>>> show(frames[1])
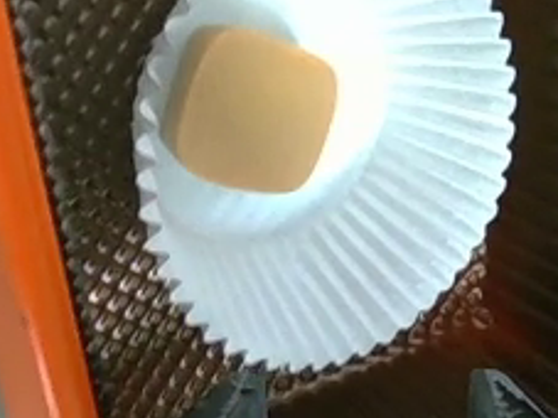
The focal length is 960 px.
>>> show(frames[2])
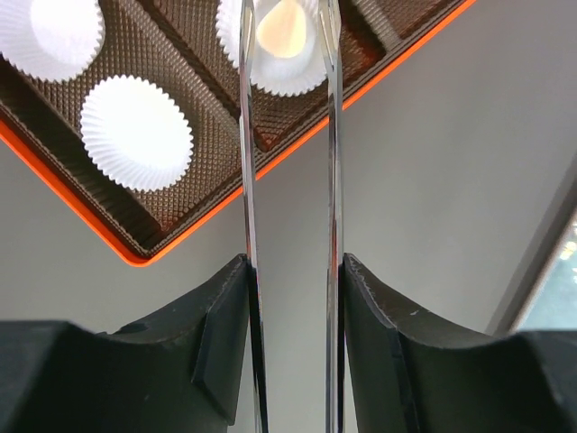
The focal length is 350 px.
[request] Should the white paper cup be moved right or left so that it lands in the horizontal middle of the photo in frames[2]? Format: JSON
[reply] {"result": "right"}
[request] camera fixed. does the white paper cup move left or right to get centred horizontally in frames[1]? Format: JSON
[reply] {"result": "left"}
